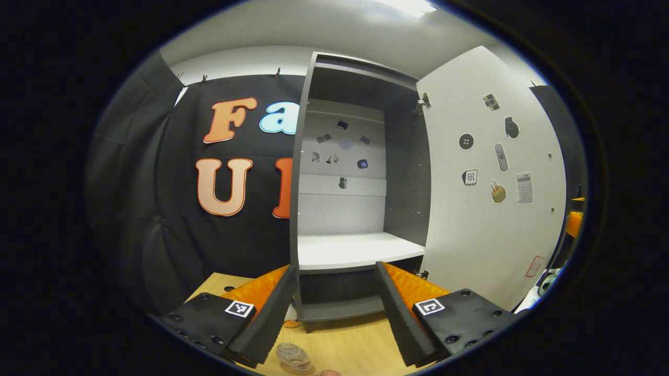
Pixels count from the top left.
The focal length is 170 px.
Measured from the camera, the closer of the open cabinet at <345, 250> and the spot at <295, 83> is the open cabinet at <345, 250>.
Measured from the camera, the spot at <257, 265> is 71.8 cm away.
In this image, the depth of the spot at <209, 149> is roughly 69.1 cm.
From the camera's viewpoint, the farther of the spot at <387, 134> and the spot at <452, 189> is the spot at <387, 134>.
